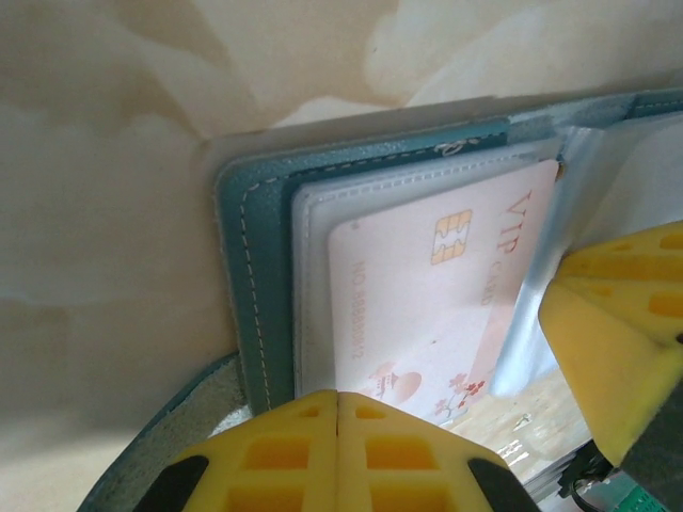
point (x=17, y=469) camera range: 7.6 cm.
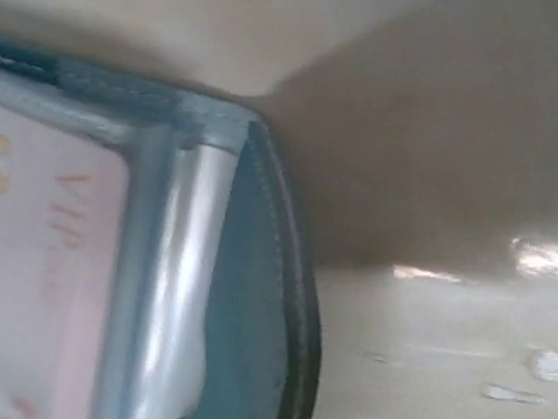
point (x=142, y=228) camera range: 11.8 cm.
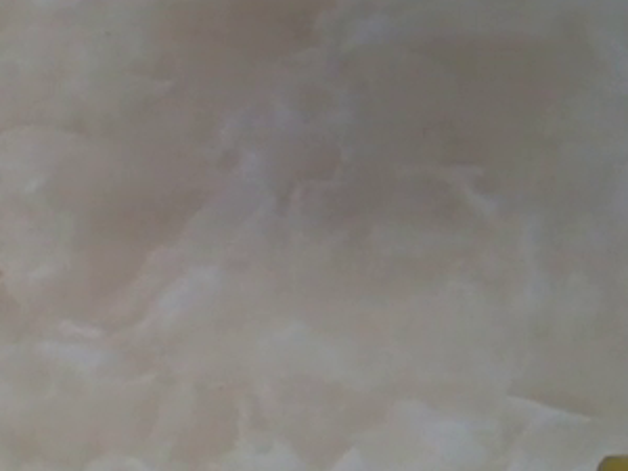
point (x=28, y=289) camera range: 23.6 cm.
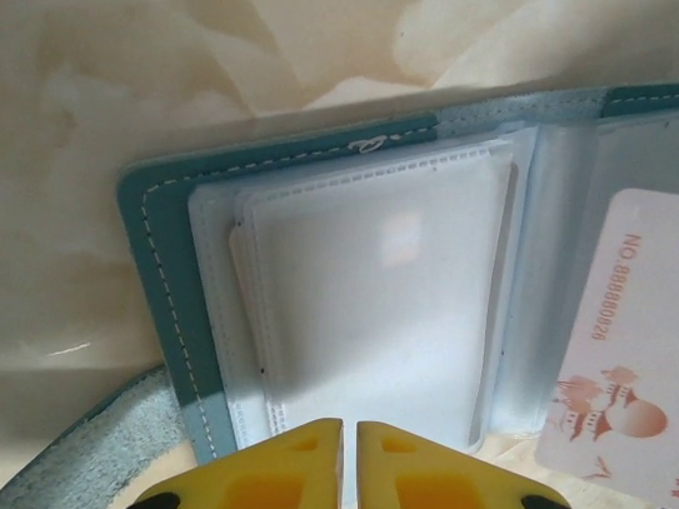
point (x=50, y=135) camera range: 7.1 cm.
